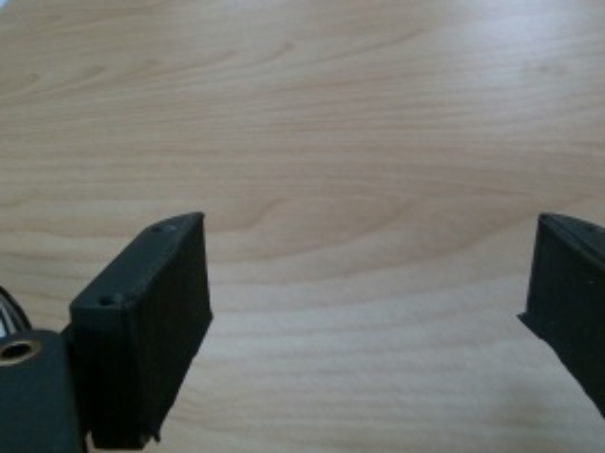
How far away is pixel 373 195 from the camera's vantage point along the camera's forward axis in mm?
184

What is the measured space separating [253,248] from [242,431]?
6.5 cm

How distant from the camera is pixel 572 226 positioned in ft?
0.29

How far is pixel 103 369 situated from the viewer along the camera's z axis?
0.07 meters

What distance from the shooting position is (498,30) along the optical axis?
21.3 centimetres

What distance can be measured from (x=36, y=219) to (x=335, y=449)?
17.3 cm

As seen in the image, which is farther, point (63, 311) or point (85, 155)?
point (85, 155)

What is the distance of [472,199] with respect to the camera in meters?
0.17

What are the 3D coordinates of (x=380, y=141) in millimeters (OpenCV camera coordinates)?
(32, -35, 198)

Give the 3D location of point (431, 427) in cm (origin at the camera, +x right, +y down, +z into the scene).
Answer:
(3.7, 5.7, 13.7)

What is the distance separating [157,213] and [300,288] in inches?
3.07

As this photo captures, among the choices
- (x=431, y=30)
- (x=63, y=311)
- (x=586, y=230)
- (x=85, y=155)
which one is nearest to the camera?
(x=586, y=230)

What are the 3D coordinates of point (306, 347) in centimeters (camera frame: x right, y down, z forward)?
(0.2, 4.0, 16.0)

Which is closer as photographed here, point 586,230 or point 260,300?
point 586,230

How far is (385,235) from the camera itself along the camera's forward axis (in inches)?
6.85

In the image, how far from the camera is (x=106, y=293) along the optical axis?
0.236ft

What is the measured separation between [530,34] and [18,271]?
0.24 metres

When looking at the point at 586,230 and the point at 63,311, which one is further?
the point at 63,311

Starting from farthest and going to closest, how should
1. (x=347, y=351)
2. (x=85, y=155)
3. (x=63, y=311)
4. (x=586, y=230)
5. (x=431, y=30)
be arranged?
(x=85, y=155)
(x=431, y=30)
(x=63, y=311)
(x=347, y=351)
(x=586, y=230)

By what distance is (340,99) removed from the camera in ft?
0.71

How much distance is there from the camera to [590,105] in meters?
0.18

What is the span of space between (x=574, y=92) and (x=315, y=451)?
162 mm
